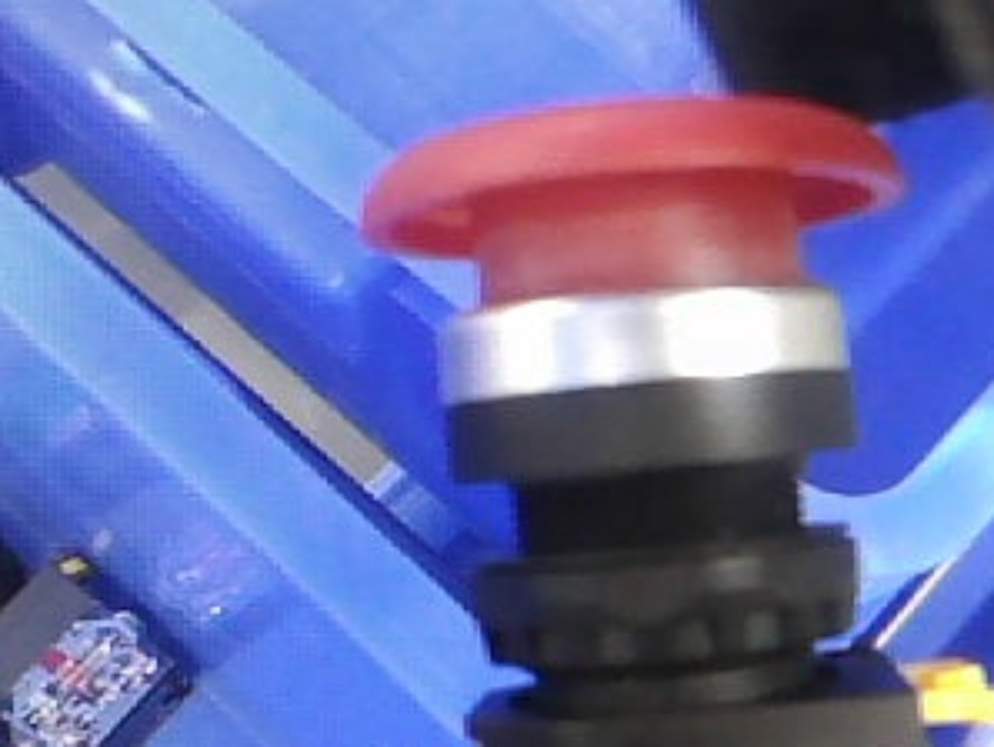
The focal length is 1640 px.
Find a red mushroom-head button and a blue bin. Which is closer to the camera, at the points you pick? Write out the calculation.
Red mushroom-head button: at (628, 178), depth ≈ 10.2 cm
Blue bin: at (128, 381), depth ≈ 26.1 cm
Compare the depths: 10.2 < 26.1
Closer: red mushroom-head button
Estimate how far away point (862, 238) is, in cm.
48.4
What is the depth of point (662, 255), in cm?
10.3
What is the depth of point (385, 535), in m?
0.259
